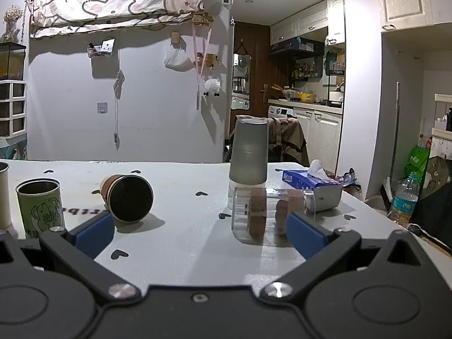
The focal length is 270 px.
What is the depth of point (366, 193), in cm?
159.0
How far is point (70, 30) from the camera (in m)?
1.152
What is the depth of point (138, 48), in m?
1.268
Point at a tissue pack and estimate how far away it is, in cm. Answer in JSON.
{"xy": [312, 179], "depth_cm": 49.7}
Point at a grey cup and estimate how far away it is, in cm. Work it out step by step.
Location: (249, 156)
Endpoints: (231, 149), (268, 152)
Span in pixels = √((268 − 231)² + (152 − 149)²) = 37 px
Real span ≈ 6.7 cm
Depth = focal length × real span ÷ span in pixels = 270 × 6.7 ÷ 37 = 48.9 cm
